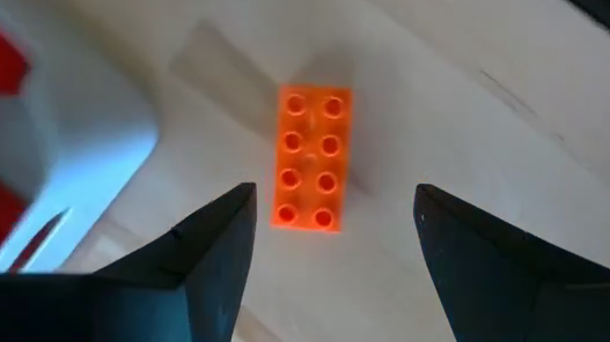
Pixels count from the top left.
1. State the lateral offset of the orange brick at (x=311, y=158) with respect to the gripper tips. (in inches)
Left 0.3 in.
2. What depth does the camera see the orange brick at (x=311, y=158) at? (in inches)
6.4 in.
